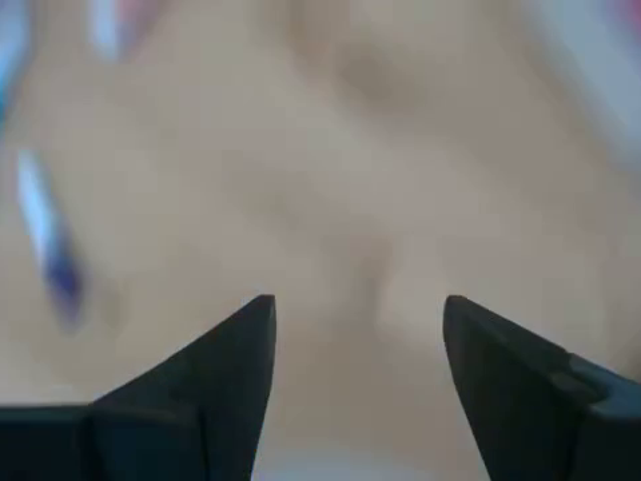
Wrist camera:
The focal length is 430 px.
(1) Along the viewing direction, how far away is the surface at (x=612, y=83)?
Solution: 25.3 cm
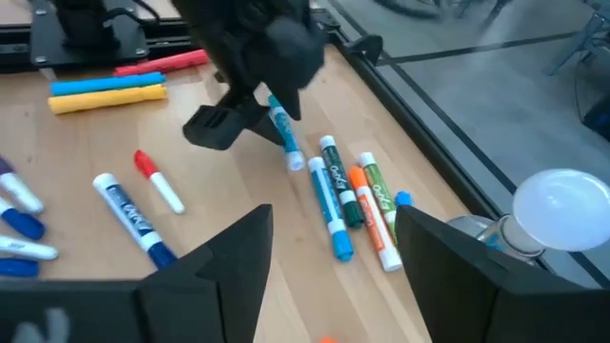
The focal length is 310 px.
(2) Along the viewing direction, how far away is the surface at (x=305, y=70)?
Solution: 25.9 cm
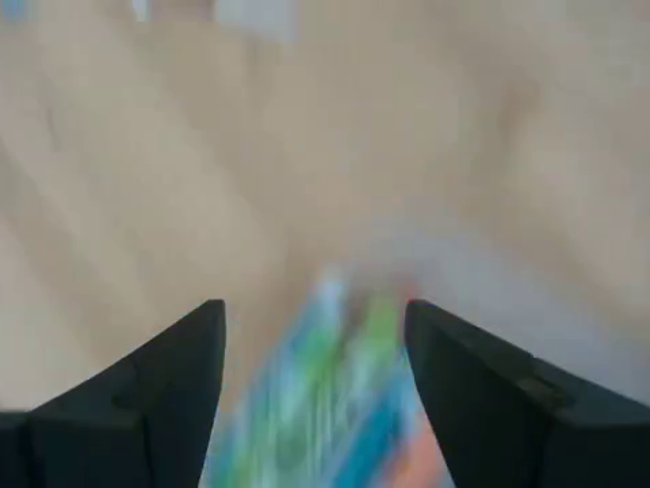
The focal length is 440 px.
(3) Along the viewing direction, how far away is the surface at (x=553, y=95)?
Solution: 26.9 cm
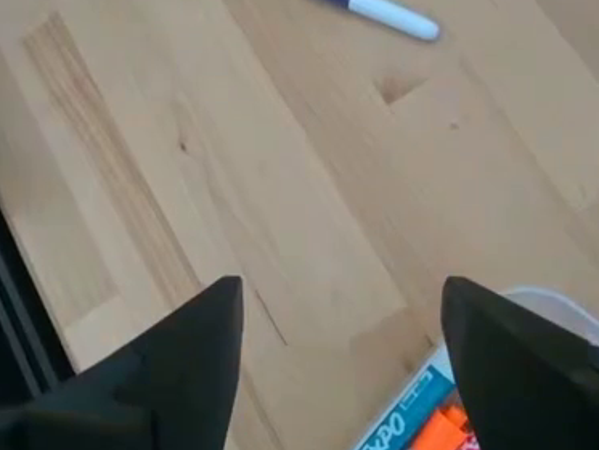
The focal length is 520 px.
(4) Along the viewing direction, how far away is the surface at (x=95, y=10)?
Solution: 32.6 cm
